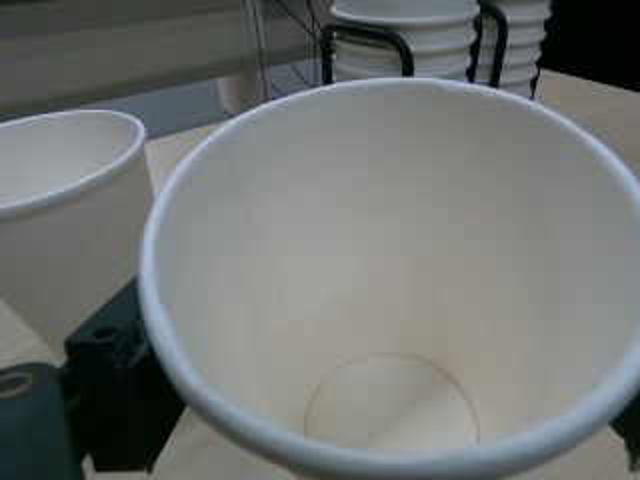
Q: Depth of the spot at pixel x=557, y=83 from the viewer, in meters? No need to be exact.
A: about 0.52 meters
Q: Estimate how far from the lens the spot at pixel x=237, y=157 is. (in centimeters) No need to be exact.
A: about 9 centimeters
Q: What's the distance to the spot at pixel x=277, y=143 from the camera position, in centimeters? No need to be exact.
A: about 10 centimeters
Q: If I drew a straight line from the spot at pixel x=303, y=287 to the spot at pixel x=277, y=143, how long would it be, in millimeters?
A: about 41 millimeters
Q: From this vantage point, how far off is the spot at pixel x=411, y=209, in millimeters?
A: about 114 millimeters
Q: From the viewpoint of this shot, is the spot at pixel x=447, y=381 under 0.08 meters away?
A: no
